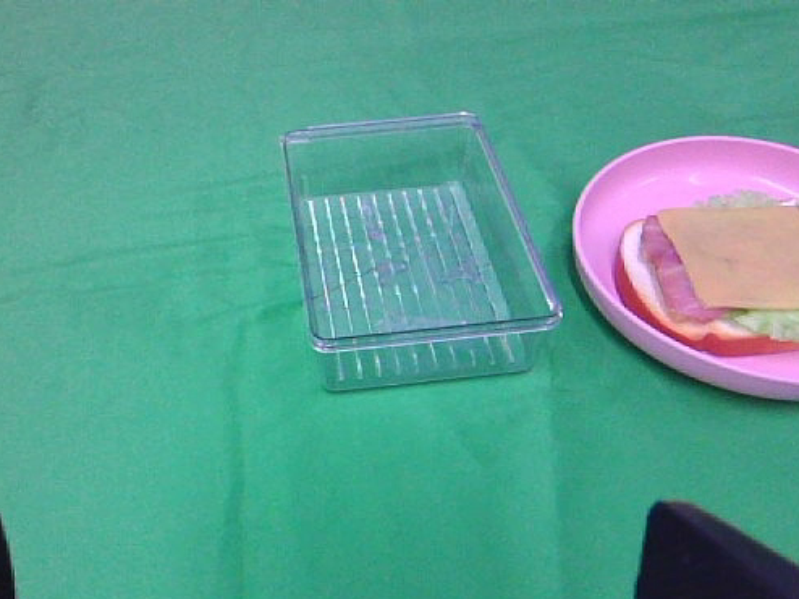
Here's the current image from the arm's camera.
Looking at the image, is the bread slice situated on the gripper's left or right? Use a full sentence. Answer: With the gripper as reference, the bread slice sits to the right.
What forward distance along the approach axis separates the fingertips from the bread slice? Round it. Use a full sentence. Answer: Measured along the approach axis, the fingertips are short of the bread slice by 31 centimeters.
